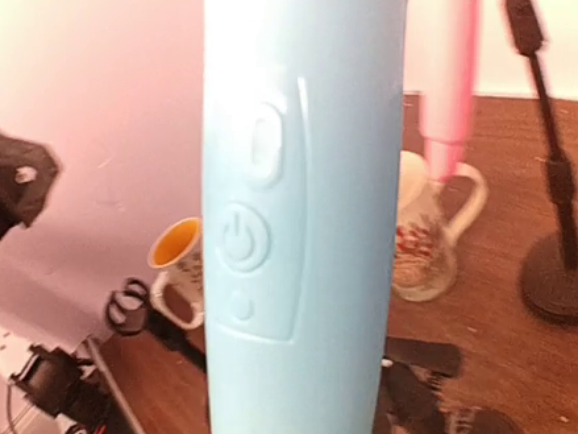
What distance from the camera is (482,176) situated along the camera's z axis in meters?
0.540

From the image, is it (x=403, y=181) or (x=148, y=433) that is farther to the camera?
(x=148, y=433)

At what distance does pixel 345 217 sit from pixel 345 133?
0.039 feet

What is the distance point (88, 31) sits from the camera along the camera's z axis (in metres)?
0.665

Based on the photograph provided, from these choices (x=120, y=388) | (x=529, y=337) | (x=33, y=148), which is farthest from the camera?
(x=120, y=388)

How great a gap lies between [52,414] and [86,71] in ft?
1.783

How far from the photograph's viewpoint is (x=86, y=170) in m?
0.713

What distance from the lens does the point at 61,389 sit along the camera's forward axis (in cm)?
51.1

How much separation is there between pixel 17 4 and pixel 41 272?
458 millimetres

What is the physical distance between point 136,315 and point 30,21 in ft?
1.820

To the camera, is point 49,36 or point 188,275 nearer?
point 188,275

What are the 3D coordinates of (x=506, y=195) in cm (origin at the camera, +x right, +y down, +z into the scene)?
(26.1, -2.7, 49.4)

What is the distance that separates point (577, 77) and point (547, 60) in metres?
0.052

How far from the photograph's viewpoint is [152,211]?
2.612ft

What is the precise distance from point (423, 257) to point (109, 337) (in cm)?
62.0

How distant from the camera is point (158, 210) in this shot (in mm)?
803

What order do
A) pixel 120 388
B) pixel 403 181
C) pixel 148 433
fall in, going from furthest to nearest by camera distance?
1. pixel 120 388
2. pixel 148 433
3. pixel 403 181

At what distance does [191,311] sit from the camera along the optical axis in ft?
1.994

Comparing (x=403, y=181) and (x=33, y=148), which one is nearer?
(x=33, y=148)

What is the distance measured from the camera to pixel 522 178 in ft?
1.632

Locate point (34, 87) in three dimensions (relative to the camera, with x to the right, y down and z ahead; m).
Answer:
(-0.415, -0.215, 0.632)

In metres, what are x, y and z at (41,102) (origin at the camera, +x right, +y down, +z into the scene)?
(-0.406, -0.192, 0.643)

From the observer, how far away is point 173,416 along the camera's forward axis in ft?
1.681
